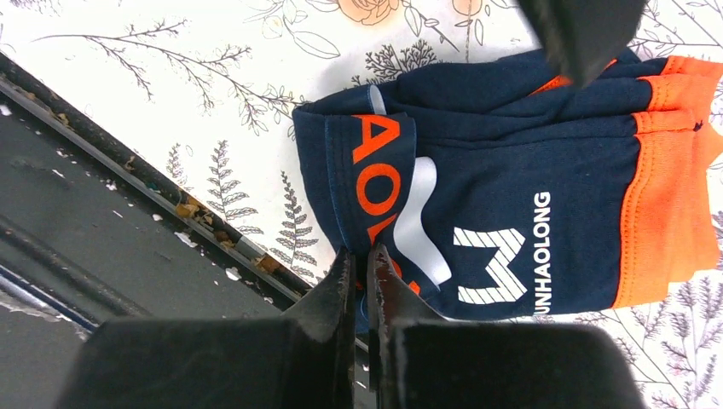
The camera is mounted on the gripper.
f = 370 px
Q1. What's the range from the camera to the point at (414,82)? In centimeters, please. Digits only.
A1. 14.7

Q2. What's the distance to the point at (297,311) from the camera position? In centimeters, please. Digits only.
A2. 8.2

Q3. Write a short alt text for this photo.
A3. Gripper holding folded navy and orange fabric

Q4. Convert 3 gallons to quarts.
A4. 12 quarts

Q5. Estimate the distance between the camera and the orange lettering located at (393,190). In centimeters, please. Digits only.
A5. 13.3

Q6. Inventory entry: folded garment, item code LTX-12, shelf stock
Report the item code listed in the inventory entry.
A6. The item code is LTX-12.

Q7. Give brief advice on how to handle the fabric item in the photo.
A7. Grip a fold and lift gently

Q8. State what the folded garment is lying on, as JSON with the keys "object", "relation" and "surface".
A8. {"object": "folded garment", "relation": "on", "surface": "white surface with a botanical print"}

